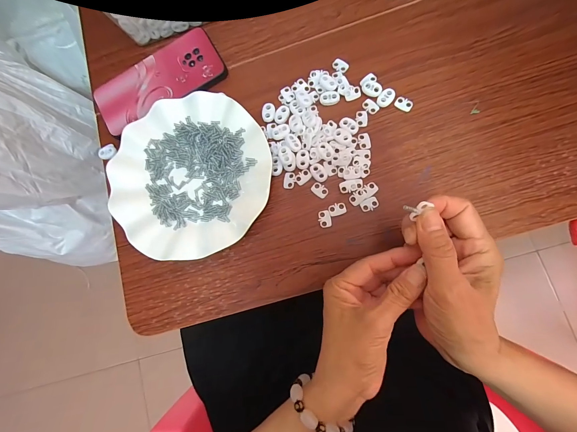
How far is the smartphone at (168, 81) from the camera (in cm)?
33.6
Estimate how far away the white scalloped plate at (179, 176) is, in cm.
30.6
